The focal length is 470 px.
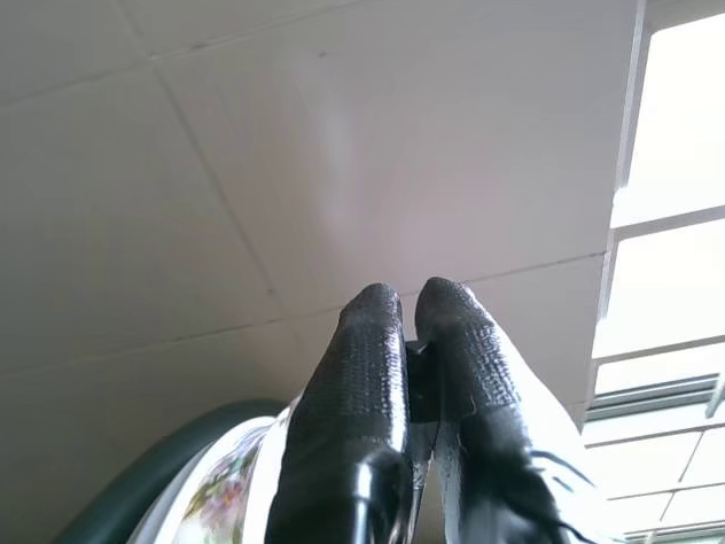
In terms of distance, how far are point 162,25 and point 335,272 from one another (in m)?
0.193

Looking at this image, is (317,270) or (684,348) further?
(684,348)

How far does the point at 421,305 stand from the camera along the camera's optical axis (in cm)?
9.0

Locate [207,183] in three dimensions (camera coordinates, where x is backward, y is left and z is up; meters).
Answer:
(-0.301, 0.101, 0.058)

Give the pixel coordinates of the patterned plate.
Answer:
(232, 488)

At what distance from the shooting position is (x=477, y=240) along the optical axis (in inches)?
13.22

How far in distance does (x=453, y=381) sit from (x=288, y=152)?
9.61 inches

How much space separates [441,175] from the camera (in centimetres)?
29.8

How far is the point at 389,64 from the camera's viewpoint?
0.827 ft

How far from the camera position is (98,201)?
309 mm

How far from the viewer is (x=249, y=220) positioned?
0.323 m

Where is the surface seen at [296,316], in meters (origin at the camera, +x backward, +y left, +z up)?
(-0.390, 0.055, -0.037)

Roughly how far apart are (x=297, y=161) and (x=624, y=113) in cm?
19.9

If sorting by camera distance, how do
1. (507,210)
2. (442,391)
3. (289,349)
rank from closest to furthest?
(442,391)
(507,210)
(289,349)

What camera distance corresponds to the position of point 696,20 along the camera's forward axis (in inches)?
13.23

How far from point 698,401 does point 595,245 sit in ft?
1.948

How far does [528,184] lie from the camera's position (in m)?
0.306

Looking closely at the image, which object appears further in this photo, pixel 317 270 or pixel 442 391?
pixel 317 270
